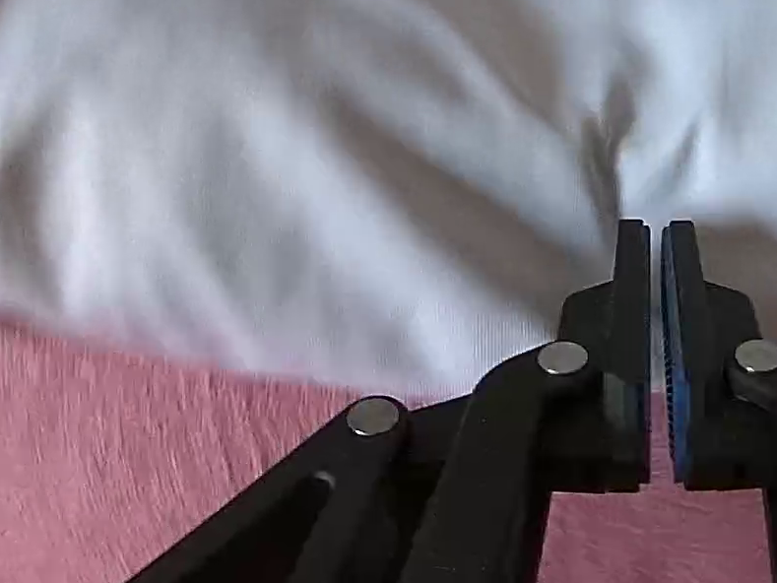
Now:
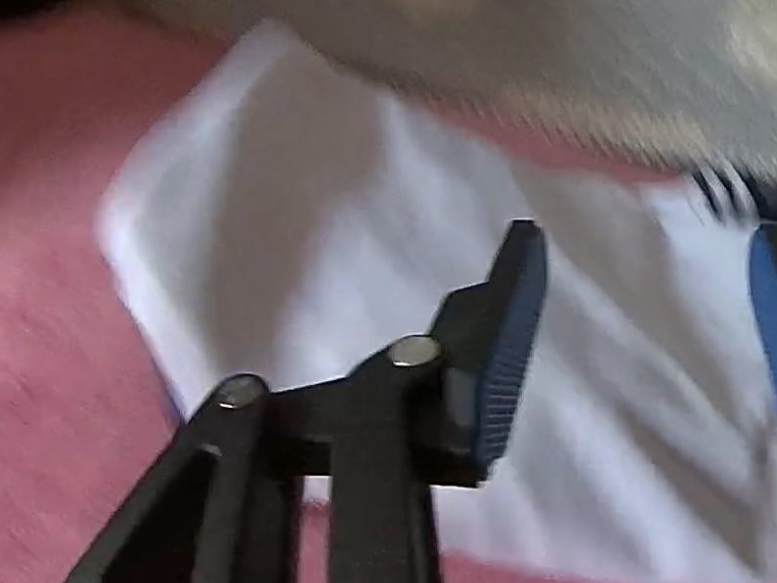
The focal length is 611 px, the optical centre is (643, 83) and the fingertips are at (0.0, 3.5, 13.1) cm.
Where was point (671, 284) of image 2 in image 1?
out of view
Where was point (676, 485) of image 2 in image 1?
[444, 220]
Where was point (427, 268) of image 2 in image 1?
out of view
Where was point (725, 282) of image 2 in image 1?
out of view
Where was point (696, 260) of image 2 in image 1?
out of view
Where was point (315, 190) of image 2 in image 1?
out of view
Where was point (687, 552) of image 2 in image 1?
[471, 332]
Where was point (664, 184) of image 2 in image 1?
out of view
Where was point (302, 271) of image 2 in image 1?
out of view
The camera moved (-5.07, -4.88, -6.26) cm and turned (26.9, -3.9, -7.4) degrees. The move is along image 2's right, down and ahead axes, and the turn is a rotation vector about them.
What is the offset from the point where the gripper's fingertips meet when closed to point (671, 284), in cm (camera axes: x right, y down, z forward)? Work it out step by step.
Match in image 1: out of view, so can't triangulate
Depth by eye ≈ 27.5 cm
Right of the camera ≈ 1.3 cm
Down from the camera ≈ 9.4 cm
From the fingertips = (right, down, depth) - fingertips = (1.3, 9.4, 27.5) - (0.0, 3.5, 13.1) = (1.3, 5.9, 14.4) cm
If I closed now, would that point be between the fingertips? no
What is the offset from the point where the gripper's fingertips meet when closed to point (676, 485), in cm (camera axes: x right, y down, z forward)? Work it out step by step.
Match in image 1: (444, 220)
Lens distortion: noticeable, but triangulation still works here
With the camera's turn undone = (444, 220) rotated by (-26.9, 3.9, 7.4) degrees = (406, 543)
Disparity in x = 406 - 676 = -270 px
Pixels from centre = 406 - 643 = -237 px
Depth = (focal length × move right - pixels from centre × move ahead) / disparity = (611 × (-5.07) - (-237) × (-6.26)) / (-270) = (-3097.77 - 1483.62) / (-270) = -4581.39 / (-270) = 17.0 cm
Right of the camera ≈ 1.1 cm
Down from the camera ≈ 13.3 cm
From the fingertips = (right, down, depth) - fingertips = (1.1, 13.3, 17.0) - (0.0, 3.5, 13.1) = (1.1, 9.8, 3.9) cm
If I closed now, would that point be between the fingertips? no
